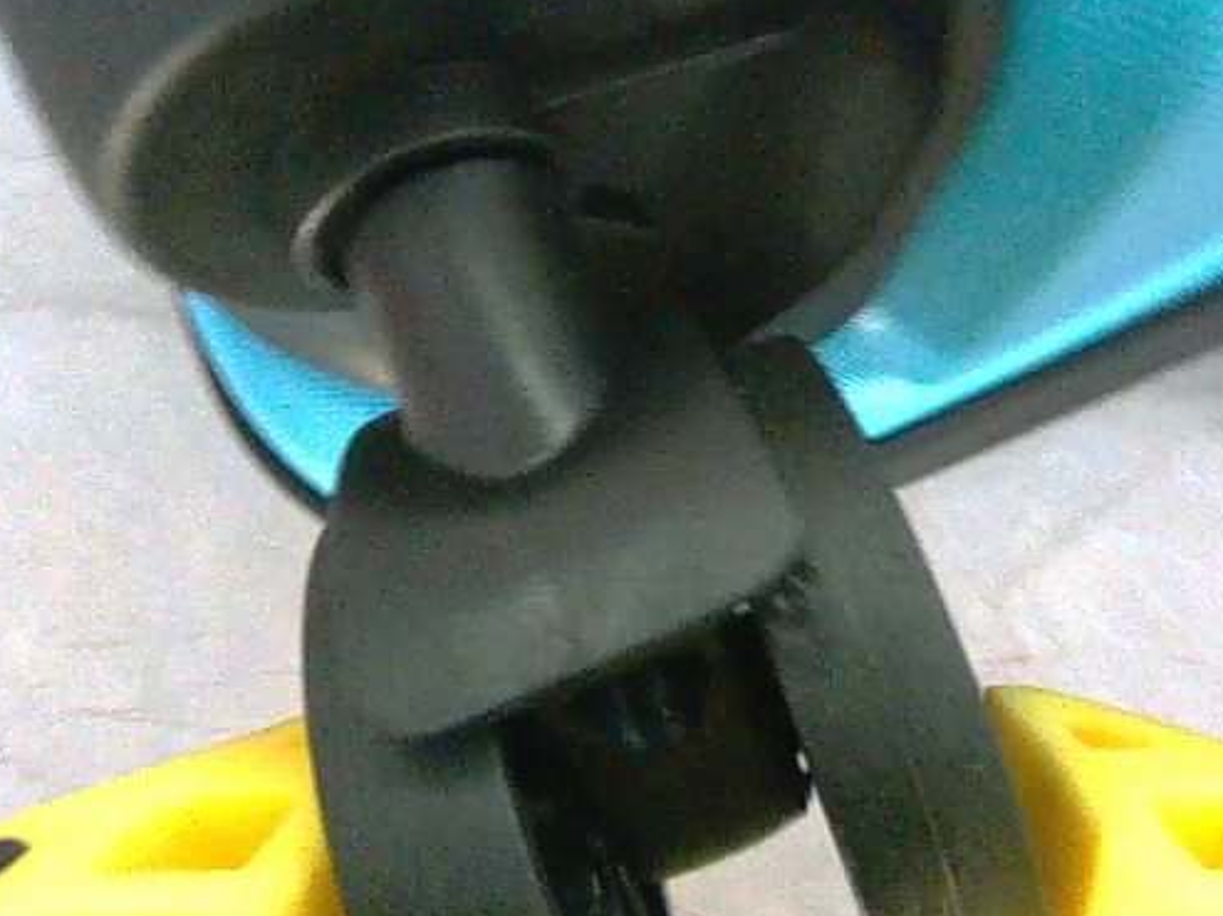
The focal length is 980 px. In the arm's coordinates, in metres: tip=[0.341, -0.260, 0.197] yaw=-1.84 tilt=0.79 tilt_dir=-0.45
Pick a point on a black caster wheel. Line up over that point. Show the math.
Black caster wheel: pixel (677, 597)
Going straight down, the gripper lands at: (719, 742)
Error right in the image ~ -0.009 m
Error up in the image ~ 0.010 m
Image right, in the arm's axes = (cos(yaw), sin(yaw)) = (cos(-1.84), sin(-1.84)) = (-0.266, -0.964)
Image up, in the arm's axes = (-sin(yaw), cos(yaw)) = (0.964, -0.266)
Move = error right * image right + error up * image up = -0.009 * (-0.266, -0.964) + 0.010 * (0.964, -0.266) = (0.012, 0.006) m
Goal = tip + move = (0.341, -0.260) + (0.012, 0.006) = (0.353, -0.254) m
Length of the move = sqrt(0.012**2 + 0.006**2) = 0.013 m
Already lined up (within 0.02 m)? 0.013 < 0.02, so yes
